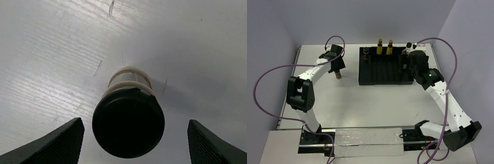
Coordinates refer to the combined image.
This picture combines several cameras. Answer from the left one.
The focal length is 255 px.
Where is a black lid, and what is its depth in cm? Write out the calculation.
Position in the image: (129, 121)
Opposite edges: (96, 139), (160, 107)
Span in pixels = √((160 − 96)² + (139 − 107)²) = 72 px
True span ≈ 4.0 cm
Distance from the camera = focal length × true span ÷ span in pixels = 255 × 4.0 ÷ 72 = 14.2 cm
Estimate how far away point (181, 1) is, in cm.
22.2
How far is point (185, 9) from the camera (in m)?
0.223
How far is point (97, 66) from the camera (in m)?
0.233
